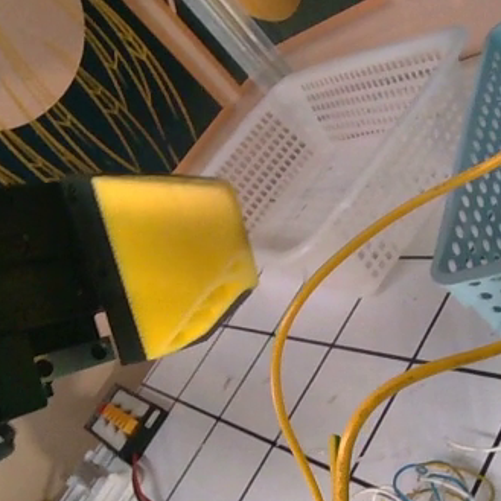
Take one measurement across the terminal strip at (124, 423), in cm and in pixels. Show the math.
Physical size ≈ 6.7 cm
Endpoints: (108, 449), (143, 397)
Size in the image = √((143 − 108)² + (449 − 397)²) = 63 px
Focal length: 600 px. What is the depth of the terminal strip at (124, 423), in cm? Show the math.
Depth = focal length × physical size / size in the image = 600 × 6.7 / 63 = 63.8 cm
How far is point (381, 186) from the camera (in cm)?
48.1
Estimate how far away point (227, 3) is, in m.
0.83
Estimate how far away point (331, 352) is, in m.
0.53
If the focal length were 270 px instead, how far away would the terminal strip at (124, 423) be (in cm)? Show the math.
Depth = focal length × physical size / size in the image = 270 × 6.7 / 63 = 28.7 cm
